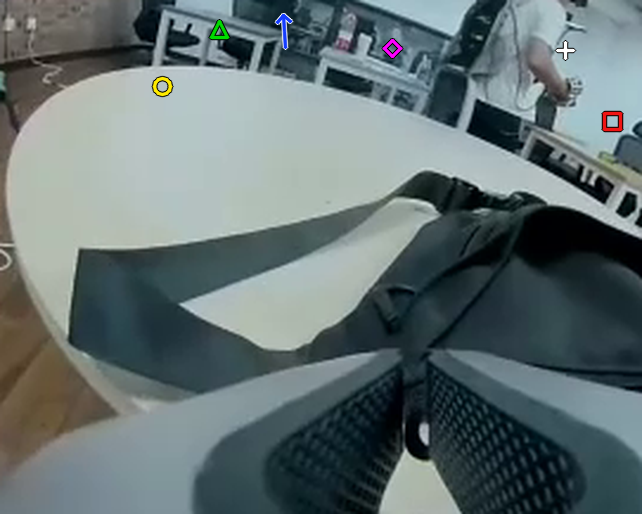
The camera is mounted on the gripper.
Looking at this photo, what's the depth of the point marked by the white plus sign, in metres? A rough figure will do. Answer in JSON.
{"value_m": 3.4}
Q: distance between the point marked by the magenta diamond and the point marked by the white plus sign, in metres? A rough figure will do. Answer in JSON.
{"value_m": 2.4}
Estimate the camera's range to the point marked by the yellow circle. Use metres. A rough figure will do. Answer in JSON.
{"value_m": 0.5}
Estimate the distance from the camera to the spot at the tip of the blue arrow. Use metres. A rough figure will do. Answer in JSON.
{"value_m": 3.7}
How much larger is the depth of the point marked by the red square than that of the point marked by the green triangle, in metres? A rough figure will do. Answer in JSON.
{"value_m": 0.8}
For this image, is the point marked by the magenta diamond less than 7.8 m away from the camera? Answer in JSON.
{"value": true}
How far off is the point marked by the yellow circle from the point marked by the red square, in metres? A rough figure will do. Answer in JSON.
{"value_m": 4.6}
